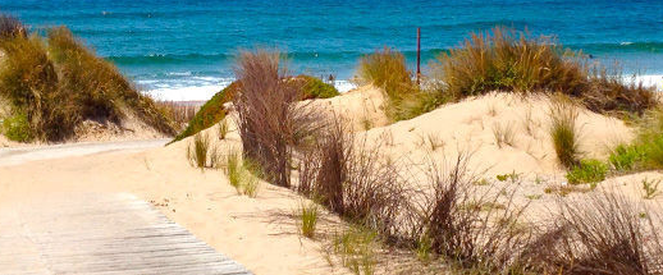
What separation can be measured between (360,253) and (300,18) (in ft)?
135

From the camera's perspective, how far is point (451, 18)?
47416 mm

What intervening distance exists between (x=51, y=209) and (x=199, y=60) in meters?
26.5

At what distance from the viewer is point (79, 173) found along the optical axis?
12771 millimetres

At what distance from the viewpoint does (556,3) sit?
5460 cm

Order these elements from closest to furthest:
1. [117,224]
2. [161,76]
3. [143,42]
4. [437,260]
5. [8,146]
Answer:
[437,260], [117,224], [8,146], [161,76], [143,42]

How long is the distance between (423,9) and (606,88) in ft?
125

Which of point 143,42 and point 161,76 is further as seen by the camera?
point 143,42

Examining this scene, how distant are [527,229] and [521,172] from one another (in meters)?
4.79

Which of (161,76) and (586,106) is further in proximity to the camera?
(161,76)

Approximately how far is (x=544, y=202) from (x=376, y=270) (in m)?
2.74

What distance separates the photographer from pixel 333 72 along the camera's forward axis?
32.3 metres

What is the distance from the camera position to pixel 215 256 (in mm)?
6726

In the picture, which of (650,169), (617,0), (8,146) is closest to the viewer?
(650,169)

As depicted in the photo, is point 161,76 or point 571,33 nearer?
point 161,76

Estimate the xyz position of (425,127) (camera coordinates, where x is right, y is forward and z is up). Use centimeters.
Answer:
(122, 1288, 13)

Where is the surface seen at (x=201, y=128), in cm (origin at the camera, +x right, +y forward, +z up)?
(-199, 1564, 14)

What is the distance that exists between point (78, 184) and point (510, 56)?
5870 millimetres

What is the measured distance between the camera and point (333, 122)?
421 inches

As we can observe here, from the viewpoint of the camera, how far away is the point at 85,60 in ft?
68.0

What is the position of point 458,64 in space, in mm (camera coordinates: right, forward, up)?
(1784, 13905, 1021)

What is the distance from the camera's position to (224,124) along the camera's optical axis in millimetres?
13207

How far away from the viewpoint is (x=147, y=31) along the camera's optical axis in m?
41.7
